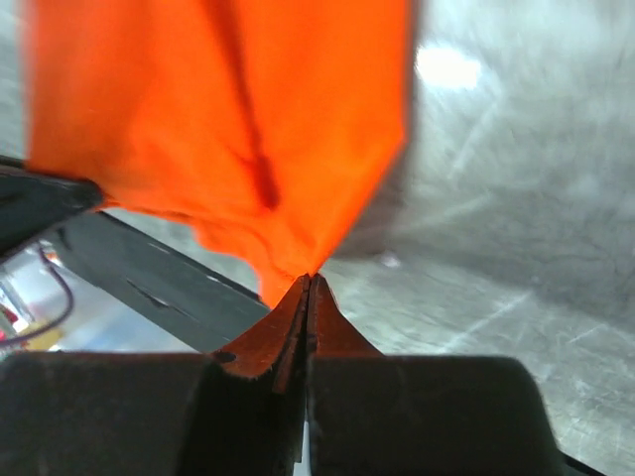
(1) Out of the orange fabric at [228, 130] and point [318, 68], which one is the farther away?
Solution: The orange fabric at [228, 130] sits farther back.
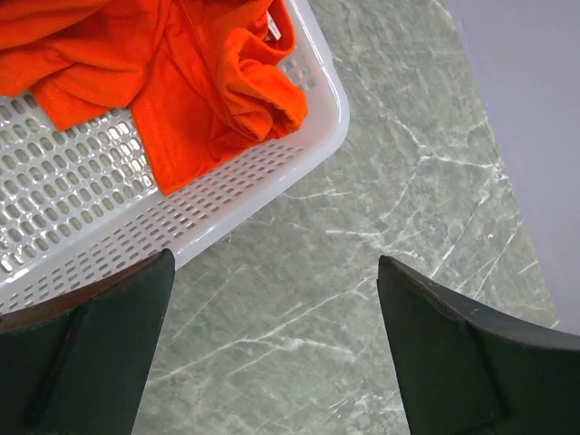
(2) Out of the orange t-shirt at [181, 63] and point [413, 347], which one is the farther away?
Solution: The orange t-shirt at [181, 63] sits farther back.
